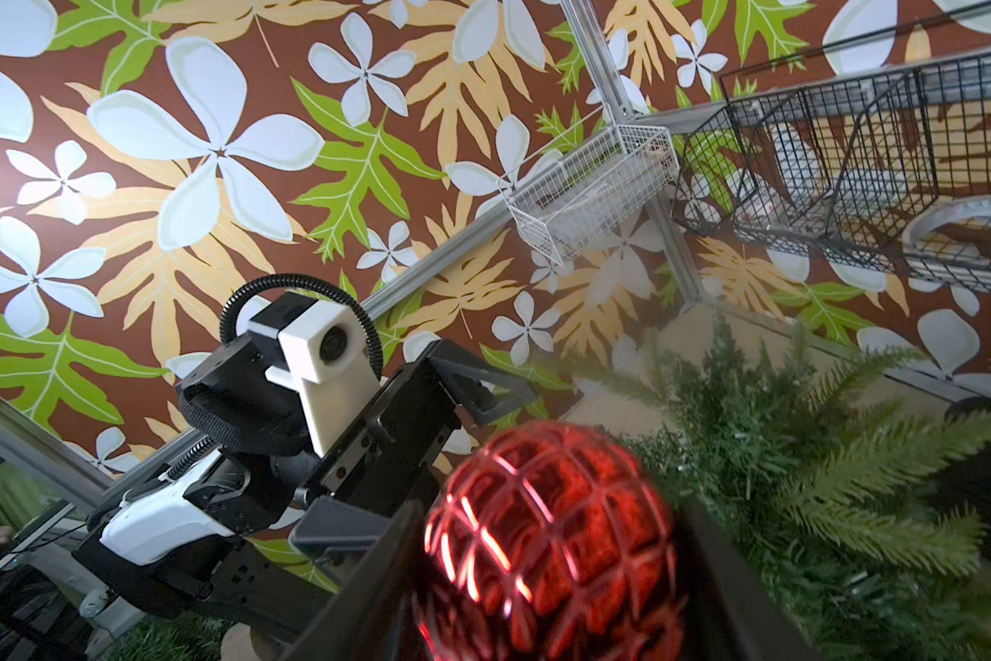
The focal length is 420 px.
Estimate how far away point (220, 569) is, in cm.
45.0
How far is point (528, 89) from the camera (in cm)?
74.0
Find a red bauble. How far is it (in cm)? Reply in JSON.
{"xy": [549, 572], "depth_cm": 6.6}
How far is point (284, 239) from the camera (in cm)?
64.0
